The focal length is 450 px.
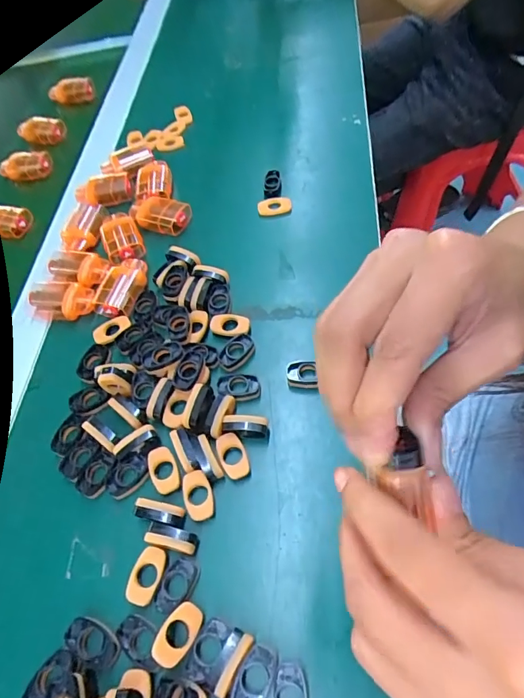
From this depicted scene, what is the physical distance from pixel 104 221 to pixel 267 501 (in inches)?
12.39

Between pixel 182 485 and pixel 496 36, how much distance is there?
2.587 feet

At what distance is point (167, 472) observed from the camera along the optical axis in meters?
0.319

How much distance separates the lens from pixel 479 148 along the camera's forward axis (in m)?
0.895

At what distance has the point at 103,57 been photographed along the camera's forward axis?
65.3 cm

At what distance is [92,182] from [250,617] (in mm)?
425

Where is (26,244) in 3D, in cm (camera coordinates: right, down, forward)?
(-25.8, -11.4, 49.2)

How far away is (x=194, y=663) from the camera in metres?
0.253

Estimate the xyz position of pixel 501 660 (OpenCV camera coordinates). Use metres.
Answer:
(0.061, 0.079, 0.114)

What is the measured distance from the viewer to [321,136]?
50.1 cm

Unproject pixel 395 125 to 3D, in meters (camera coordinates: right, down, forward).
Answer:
(0.235, -0.393, 0.791)

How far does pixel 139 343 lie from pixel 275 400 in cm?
12.4

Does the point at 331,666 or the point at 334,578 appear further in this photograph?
the point at 334,578

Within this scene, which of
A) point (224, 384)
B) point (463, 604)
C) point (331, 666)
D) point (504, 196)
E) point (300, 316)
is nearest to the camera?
point (463, 604)

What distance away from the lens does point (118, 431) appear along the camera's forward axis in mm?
336

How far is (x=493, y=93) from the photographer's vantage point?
75.0 cm

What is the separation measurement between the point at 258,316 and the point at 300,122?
0.281 metres

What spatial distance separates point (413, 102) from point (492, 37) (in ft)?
0.441

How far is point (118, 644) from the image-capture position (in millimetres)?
264

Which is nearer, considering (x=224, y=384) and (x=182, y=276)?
(x=224, y=384)

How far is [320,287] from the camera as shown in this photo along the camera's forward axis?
400 millimetres

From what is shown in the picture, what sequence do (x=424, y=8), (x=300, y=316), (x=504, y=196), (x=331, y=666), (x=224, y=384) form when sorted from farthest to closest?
(x=504, y=196) → (x=424, y=8) → (x=300, y=316) → (x=224, y=384) → (x=331, y=666)

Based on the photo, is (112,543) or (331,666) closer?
(331,666)
